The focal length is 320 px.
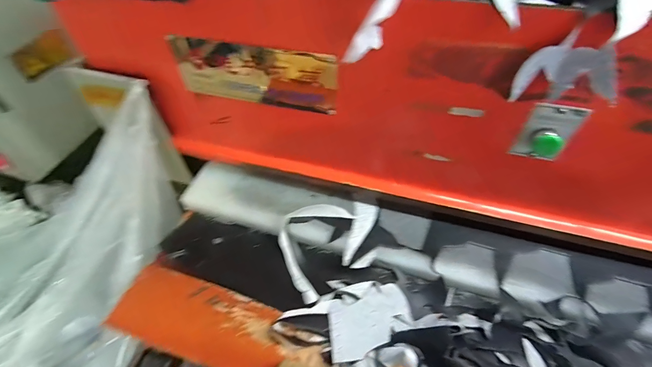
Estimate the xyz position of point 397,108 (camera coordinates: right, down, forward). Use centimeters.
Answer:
(11.6, -12.2, 51.4)

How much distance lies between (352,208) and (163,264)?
1.189 ft

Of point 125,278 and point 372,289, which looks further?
point 125,278

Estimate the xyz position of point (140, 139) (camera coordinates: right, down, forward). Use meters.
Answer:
(-0.336, -0.080, 0.562)

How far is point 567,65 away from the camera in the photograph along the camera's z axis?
35.4 cm

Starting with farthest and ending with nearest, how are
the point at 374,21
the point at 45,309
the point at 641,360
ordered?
the point at 45,309, the point at 641,360, the point at 374,21

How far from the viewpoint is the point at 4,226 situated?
2.979ft

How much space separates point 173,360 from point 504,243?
0.597m

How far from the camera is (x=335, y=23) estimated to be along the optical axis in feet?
1.397

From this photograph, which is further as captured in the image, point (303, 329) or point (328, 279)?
point (328, 279)

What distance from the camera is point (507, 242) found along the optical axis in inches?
22.51

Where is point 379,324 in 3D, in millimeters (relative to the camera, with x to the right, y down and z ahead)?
(82, 217, 492)

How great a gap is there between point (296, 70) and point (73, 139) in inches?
32.97

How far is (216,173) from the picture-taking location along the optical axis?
657mm

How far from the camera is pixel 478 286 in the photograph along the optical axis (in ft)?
1.726

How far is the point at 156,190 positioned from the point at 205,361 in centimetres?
32.0

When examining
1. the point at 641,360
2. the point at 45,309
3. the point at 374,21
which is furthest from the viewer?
the point at 45,309

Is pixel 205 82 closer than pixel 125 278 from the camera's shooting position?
Yes

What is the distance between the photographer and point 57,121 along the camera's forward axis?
0.872m

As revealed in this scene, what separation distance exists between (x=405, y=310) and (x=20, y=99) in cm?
104.9

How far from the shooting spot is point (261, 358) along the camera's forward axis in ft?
1.588

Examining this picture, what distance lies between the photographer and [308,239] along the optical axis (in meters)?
0.596

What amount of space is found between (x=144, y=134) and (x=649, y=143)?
0.745 m
